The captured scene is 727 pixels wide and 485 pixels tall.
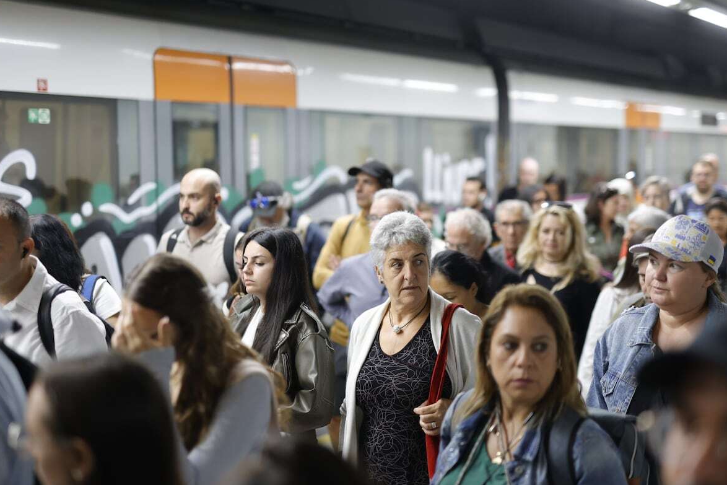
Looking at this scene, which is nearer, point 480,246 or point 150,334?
point 150,334

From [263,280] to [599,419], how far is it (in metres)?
1.56

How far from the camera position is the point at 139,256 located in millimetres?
5969

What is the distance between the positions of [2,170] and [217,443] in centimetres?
368

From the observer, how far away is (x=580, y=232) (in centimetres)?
524

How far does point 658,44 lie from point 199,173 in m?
14.8

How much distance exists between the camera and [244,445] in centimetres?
221

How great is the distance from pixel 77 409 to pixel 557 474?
1283 mm

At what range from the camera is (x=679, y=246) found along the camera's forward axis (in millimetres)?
3262

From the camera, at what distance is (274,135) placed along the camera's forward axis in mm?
7095

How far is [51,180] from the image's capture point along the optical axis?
5477 mm

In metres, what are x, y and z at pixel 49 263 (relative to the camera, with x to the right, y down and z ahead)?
(-1.41, 0.09, 3.81)

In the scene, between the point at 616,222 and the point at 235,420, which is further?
the point at 616,222

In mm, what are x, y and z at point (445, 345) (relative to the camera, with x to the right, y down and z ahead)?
(311, 393, 3218)

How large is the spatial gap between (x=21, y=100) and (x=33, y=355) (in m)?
2.72

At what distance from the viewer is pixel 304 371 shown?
3277 mm

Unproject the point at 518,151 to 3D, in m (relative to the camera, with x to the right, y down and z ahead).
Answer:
(1.88, -1.10, 10.27)

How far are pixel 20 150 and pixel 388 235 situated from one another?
9.60 feet

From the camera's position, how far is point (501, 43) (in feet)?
33.5

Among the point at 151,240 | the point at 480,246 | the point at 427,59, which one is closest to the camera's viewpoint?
the point at 480,246

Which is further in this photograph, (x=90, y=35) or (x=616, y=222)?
(x=616, y=222)

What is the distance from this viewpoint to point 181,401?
2.27 m

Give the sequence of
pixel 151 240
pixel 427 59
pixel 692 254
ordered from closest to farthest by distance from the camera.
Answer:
pixel 692 254
pixel 151 240
pixel 427 59
